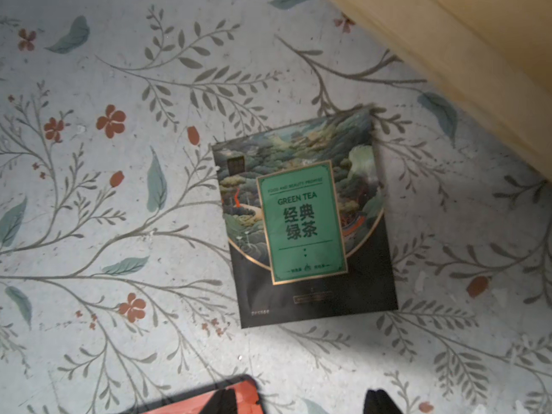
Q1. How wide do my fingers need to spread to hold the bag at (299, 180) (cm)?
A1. About 8.0 cm

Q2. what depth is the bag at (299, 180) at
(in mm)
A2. About 141 mm

